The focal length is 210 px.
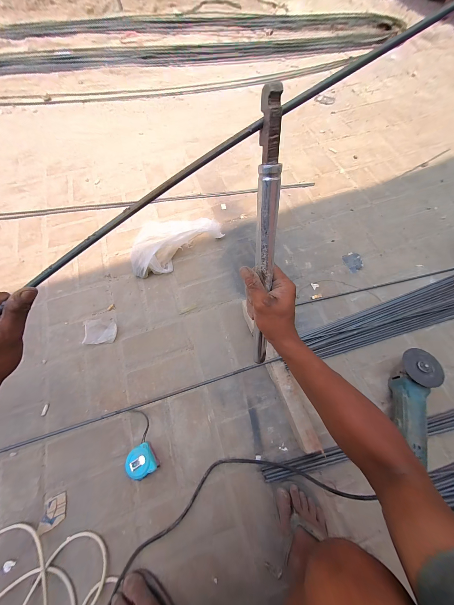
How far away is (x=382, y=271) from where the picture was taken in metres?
0.736

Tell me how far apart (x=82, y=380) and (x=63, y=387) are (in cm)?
5.4

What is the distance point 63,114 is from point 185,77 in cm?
78.4

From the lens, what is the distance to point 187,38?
4.954 feet

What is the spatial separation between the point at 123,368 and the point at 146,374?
73 millimetres

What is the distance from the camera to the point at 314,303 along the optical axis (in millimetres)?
697

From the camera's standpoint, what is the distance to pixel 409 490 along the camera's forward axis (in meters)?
0.239

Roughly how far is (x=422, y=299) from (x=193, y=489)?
0.870m

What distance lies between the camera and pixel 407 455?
0.888ft

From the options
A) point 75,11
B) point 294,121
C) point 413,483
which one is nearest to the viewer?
point 413,483

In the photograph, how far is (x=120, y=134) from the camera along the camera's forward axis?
1.072 meters

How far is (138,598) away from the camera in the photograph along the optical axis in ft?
1.368

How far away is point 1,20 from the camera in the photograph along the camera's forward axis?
4.408ft

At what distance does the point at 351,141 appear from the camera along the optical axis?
3.439ft

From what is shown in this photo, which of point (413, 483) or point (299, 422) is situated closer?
point (413, 483)

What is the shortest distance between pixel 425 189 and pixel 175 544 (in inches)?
57.58

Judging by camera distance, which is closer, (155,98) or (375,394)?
(375,394)

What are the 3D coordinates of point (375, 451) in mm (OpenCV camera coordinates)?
(194, 195, 272)

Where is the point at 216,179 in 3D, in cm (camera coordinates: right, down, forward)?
(-4.5, -55.4, 93.4)

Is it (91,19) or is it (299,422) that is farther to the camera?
(91,19)

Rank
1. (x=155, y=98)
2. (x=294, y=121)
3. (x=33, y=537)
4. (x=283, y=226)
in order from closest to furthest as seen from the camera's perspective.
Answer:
(x=33, y=537) → (x=283, y=226) → (x=294, y=121) → (x=155, y=98)

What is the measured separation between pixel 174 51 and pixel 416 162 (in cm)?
172.7

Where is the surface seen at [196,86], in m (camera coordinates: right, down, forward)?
(-0.186, -1.334, 1.284)
